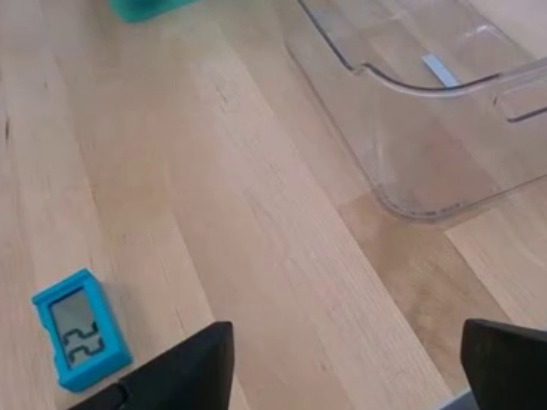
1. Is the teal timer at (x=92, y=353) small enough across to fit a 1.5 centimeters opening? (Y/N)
N
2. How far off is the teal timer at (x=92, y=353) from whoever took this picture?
approximately 257 millimeters
